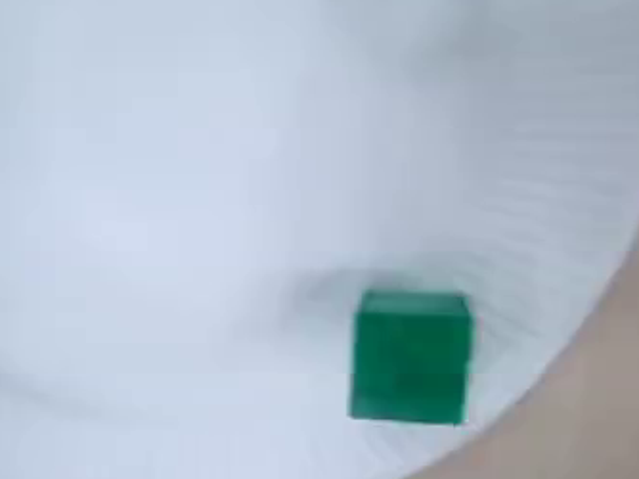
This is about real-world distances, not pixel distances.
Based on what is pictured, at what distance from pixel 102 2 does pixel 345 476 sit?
3.97 inches

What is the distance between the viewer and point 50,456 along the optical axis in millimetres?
201

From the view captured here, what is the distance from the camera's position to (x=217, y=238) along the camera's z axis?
0.19 meters

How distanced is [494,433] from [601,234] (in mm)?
46

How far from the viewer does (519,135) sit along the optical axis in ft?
0.57

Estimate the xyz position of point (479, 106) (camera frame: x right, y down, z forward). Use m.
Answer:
(0.027, -0.022, 0.172)

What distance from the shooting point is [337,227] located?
0.18 meters

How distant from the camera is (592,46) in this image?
6.50 inches

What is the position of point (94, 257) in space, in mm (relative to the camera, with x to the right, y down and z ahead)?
(-41, 3, 188)

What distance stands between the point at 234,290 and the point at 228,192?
0.061 feet

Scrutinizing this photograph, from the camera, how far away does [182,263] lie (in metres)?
0.19

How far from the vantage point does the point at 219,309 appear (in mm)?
192

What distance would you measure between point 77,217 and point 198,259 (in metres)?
0.02

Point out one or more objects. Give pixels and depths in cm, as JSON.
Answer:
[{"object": "plate", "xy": [73, 142], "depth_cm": 18.0}]

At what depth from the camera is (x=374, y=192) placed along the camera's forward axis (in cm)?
18.1
